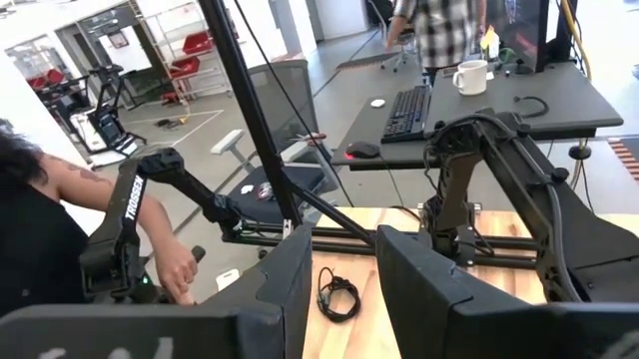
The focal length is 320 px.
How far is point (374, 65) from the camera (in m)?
4.980
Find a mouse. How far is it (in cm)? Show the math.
Position in the image: (362, 150)
Opposite edges: (346, 150), (379, 150)
Apparent size = 379 - 346 = 33 px
Physical size ≈ 11.5 cm
Depth = focal length · physical size / apparent size = 320 · 11.5 / 33 = 111.5 cm
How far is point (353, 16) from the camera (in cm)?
561.7
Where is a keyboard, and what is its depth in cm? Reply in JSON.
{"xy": [404, 124], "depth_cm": 115.4}
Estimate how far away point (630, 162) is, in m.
2.123
